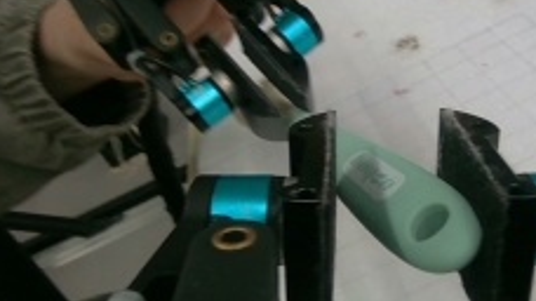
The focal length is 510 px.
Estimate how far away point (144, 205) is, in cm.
151.2
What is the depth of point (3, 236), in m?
0.470
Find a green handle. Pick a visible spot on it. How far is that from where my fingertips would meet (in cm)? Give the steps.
Where the fingertips would meet: at (377, 164), depth ≈ 11.2 cm
Green handle: at (414, 212), depth ≈ 8.4 cm
Ahead = object depth − fingertip depth = 8.4 − 11.2 = -2.8 cm
Right of the fingertips ≈ 0.4 cm
Down from the fingertips ≈ 0.6 cm
Total distance = √(ahead² + right² + down²) = √((-2.8)² + 0.4² + 0.6²) = 2.9 cm
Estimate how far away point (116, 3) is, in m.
0.178
